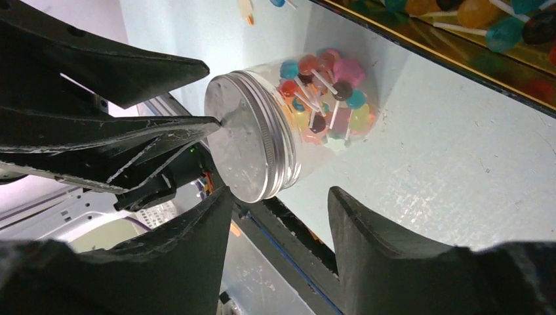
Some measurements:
need width of the jar at pixel (273, 102)
Measure in inches. Reply in plain English.
I'd say 3.2 inches.
What's the distance between the round silver lid at pixel (240, 144) and the jar at pixel (273, 102), in inches? Reply in plain English.
Best guess: 1.4 inches.
how long the jar at pixel (273, 102) in real life
Measure in inches. Reply in plain English.
It comes to about 5.1 inches.
